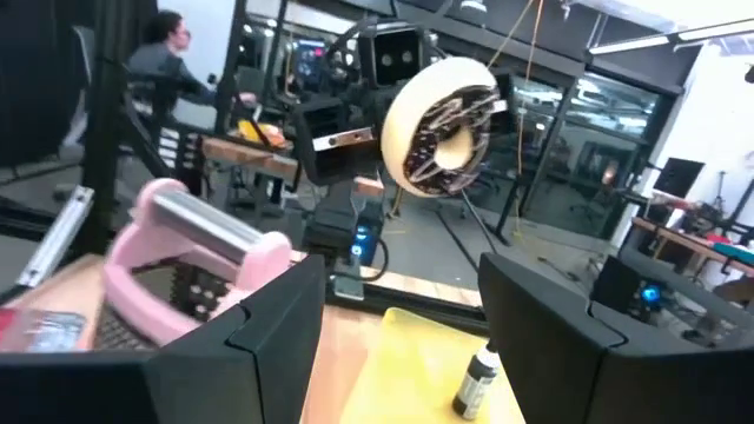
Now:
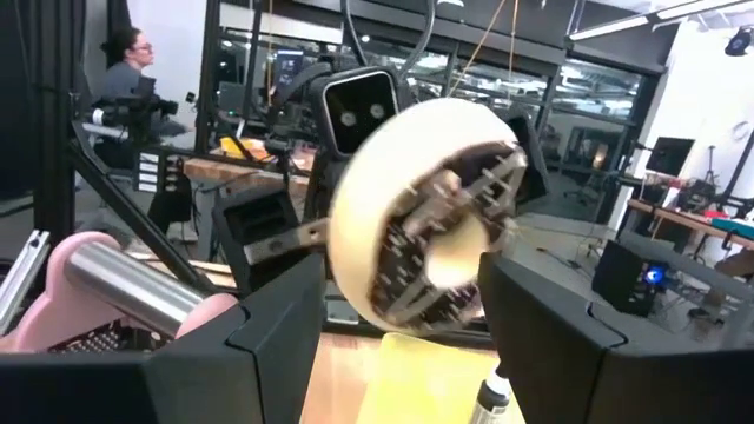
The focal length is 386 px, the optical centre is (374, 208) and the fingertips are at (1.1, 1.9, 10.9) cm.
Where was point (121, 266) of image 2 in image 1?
[196, 207]
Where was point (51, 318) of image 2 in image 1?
[138, 242]
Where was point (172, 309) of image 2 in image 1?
[238, 241]
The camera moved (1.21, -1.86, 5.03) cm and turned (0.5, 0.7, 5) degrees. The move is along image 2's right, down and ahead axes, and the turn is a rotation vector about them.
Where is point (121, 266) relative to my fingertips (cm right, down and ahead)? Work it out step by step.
In image 1: (196, 207)
Lens distortion: small
Corrected for the turn = (196, 207) rotated by (-0.5, -0.7, -5) degrees = (191, 226)
Shift in x = 191 - 121 = 70 px
Pixels from centre = 191 - 374 = -183 px
Depth = (focal length × move right - pixels from centre × move ahead) / shift = (386 × 1.21 - (-183) × 5.03) / 70 = (467.06 - (-920.49)) / 70 = 1387.55 / 70 = 19.8 cm
Right of the camera ≈ -13.1 cm
Down from the camera ≈ 3.1 cm
Offset = (right, down, depth) - fingertips = (-13.1, 3.1, 19.8) - (1.1, 1.9, 10.9) = (-14.2, 1.2, 8.9) cm
Between the fingers? no
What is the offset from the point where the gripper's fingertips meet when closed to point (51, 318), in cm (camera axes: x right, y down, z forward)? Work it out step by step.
In image 1: (138, 242)
Lens distortion: small
Corrected for the turn = (138, 242) rotated by (-0.5, -0.7, -5) degrees = (135, 266)
Shift in x = 135 - 51 = 84 px
Pixels from centre = 135 - 374 = -239 px
Depth = (focal length × move right - pixels from centre × move ahead) / shift = (386 × 1.21 - (-239) × 5.03) / 84 = (467.06 - (-1202.17)) / 84 = 1669.23 / 84 = 19.9 cm
Right of the camera ≈ -16.9 cm
Down from the camera ≈ 5.8 cm
Offset = (right, down, depth) - fingertips = (-16.9, 5.8, 19.9) - (1.1, 1.9, 10.9) = (-18.0, 3.9, 9.0) cm
Between the fingers? no
